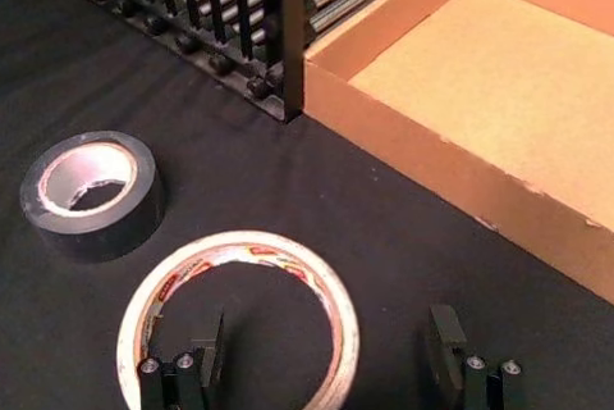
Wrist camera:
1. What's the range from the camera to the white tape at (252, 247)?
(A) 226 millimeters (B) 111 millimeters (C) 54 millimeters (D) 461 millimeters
(A)
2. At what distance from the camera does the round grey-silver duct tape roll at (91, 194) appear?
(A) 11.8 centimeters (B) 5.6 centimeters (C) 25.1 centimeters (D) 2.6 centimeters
(C)
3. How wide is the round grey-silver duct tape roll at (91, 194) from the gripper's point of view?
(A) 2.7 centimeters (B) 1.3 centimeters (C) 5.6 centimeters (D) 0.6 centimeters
(C)
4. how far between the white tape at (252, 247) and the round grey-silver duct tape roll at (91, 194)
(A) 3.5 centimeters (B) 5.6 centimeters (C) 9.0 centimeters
(C)
